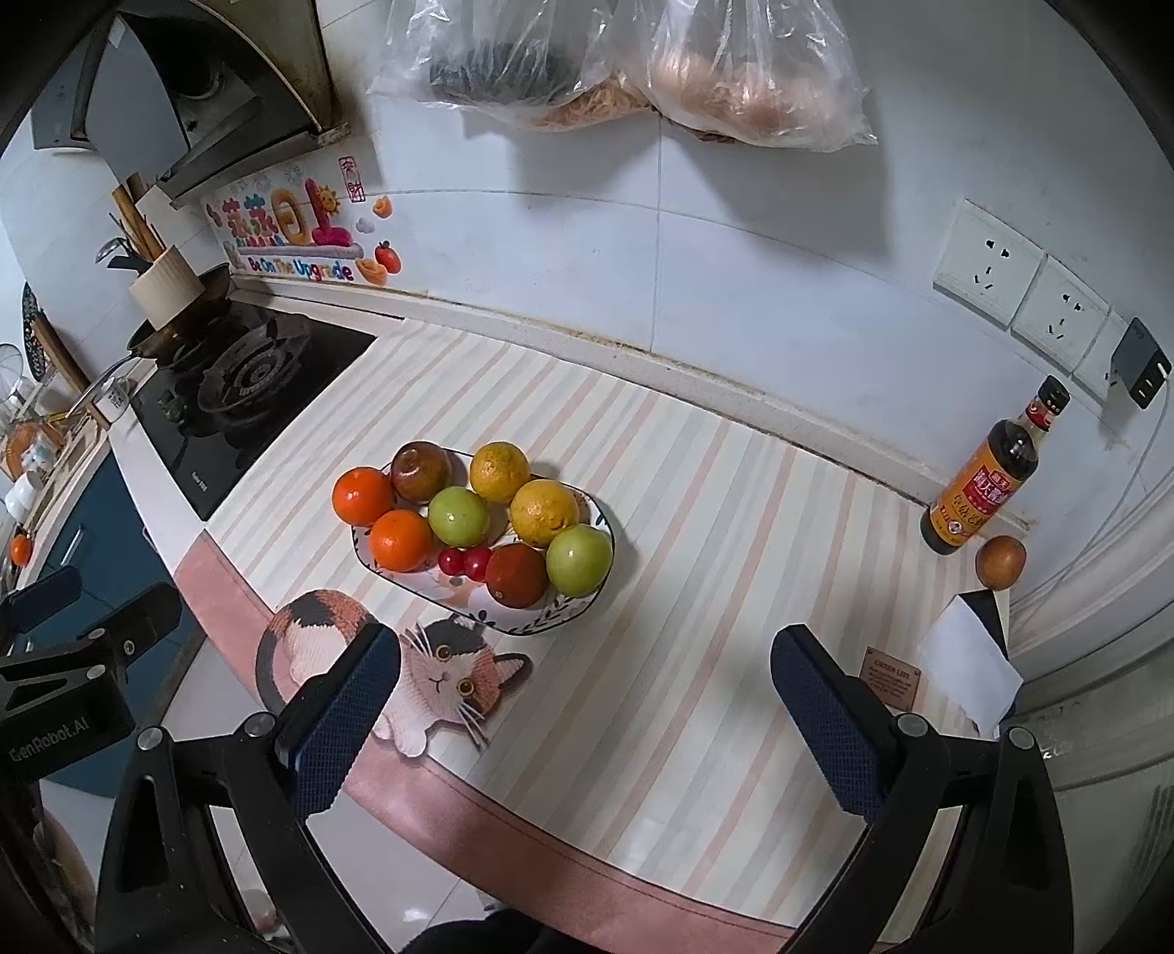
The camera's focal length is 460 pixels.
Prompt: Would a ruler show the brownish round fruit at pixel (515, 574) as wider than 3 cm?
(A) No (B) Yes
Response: (B)

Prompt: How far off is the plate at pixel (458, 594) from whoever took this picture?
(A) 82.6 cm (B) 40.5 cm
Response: (B)

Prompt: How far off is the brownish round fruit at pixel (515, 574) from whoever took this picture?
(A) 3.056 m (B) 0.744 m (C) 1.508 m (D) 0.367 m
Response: (D)

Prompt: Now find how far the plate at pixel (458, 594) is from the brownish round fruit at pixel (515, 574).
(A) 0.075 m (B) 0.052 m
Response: (A)

